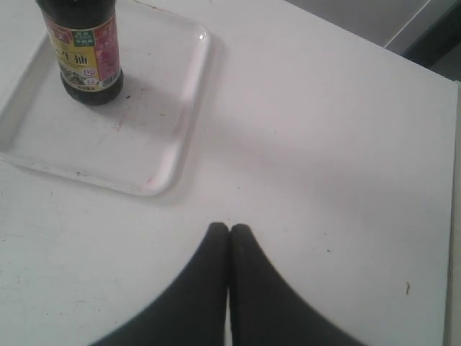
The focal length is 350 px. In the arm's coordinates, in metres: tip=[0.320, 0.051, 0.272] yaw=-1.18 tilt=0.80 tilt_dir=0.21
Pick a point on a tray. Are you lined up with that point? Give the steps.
Tray: pixel (155, 137)
Going straight down, the gripper lands at: (173, 296)
Offset right in the picture ≈ -0.036 m
Offset up in the picture ≈ 0.178 m
Picture right, in the arm's axes = (cos(yaw), sin(yaw)) = (cos(-1.18), sin(-1.18)) = (0.381, -0.925)
Picture up, in the arm's axes = (-sin(yaw), cos(yaw)) = (0.925, 0.381)
Move = offset right × picture right + offset up × picture up = -0.036 × (0.381, -0.925) + 0.178 × (0.925, 0.381) = (0.151, 0.101) m
Target = tip + move = (0.320, 0.051) + (0.151, 0.101) = (0.471, 0.152) m
Distance to move = √(0.151² + 0.101²) = 0.182 m
Lined up (within 0.02 m)? 0.182 ≥ 0.02, so no
